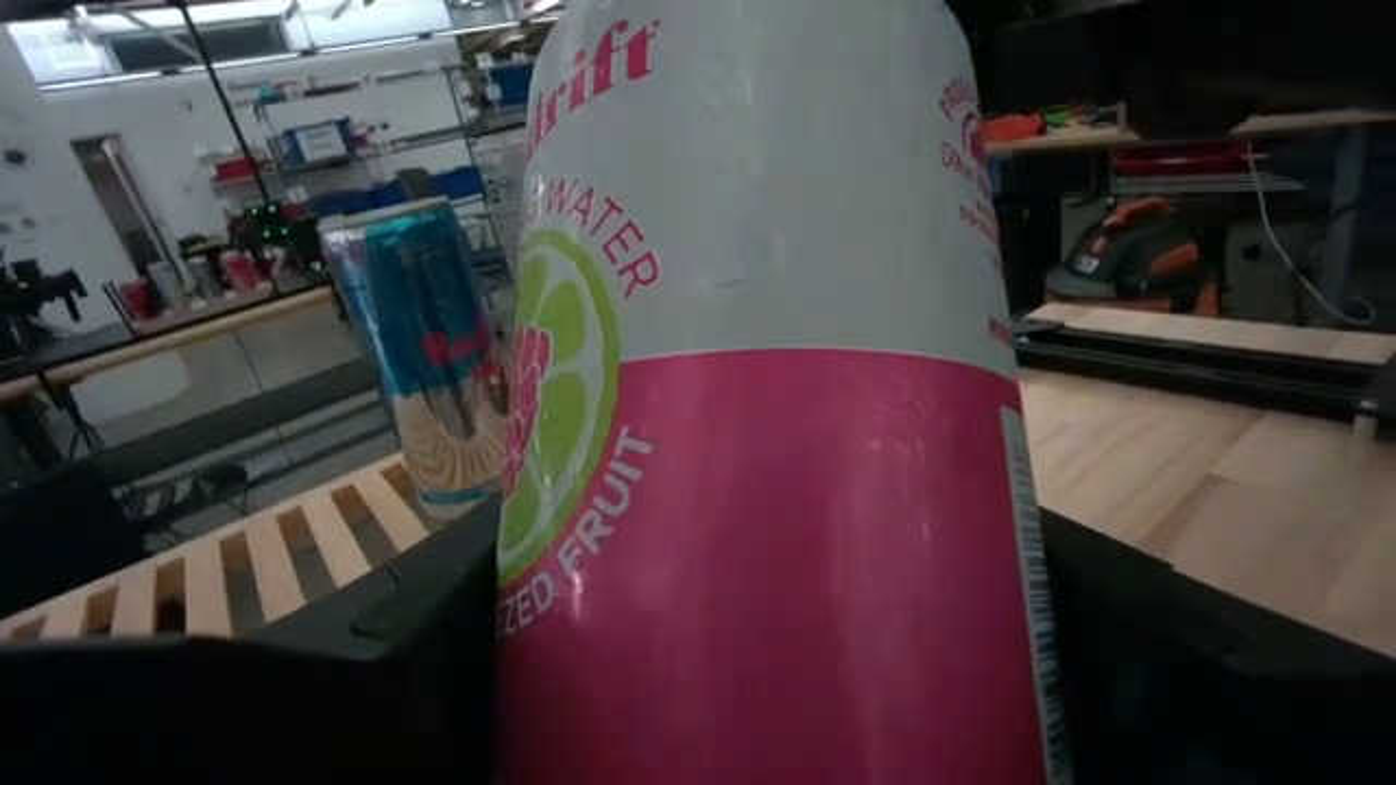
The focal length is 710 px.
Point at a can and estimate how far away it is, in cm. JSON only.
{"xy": [773, 622], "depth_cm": 6.1}
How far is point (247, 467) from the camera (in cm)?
245.2
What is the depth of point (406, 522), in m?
0.327
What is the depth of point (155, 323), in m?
2.189
